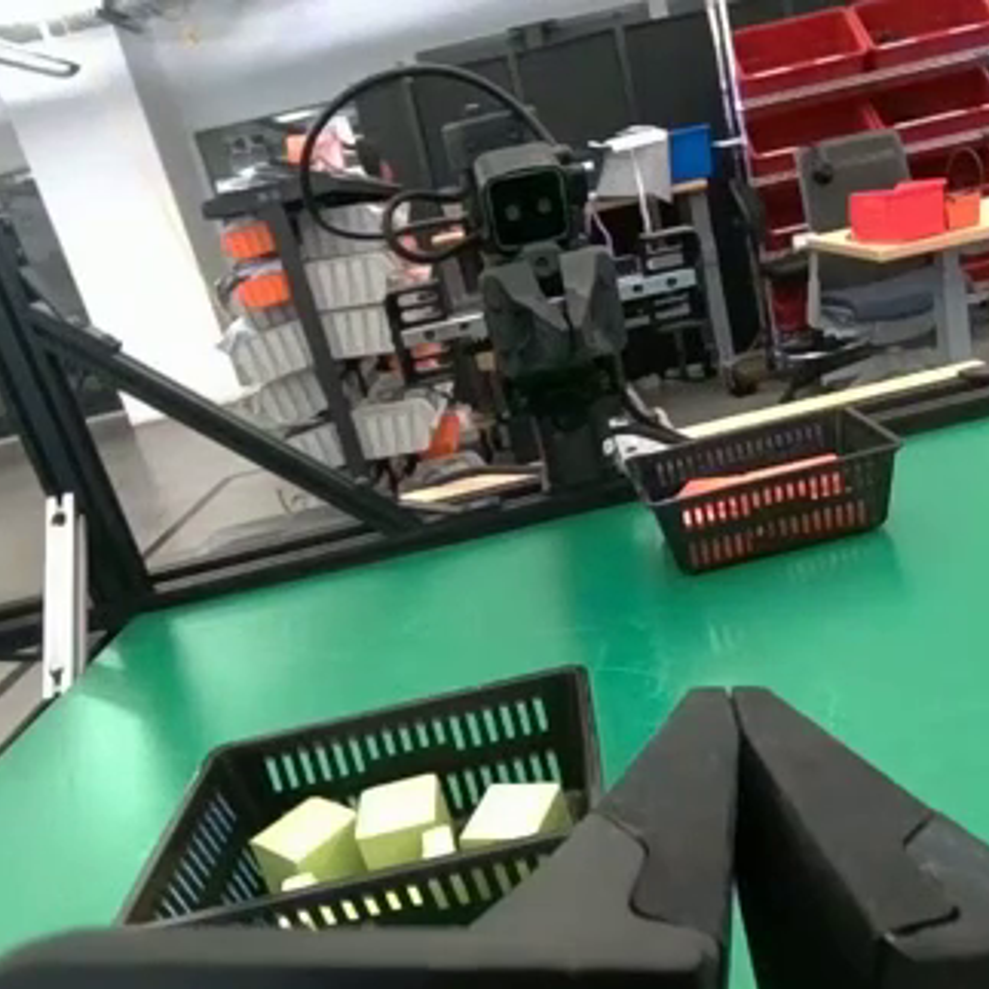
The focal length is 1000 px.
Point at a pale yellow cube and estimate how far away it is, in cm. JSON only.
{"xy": [402, 809], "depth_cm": 35.8}
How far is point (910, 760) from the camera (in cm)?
38.3
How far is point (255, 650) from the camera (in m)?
0.623
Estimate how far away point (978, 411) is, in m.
0.750
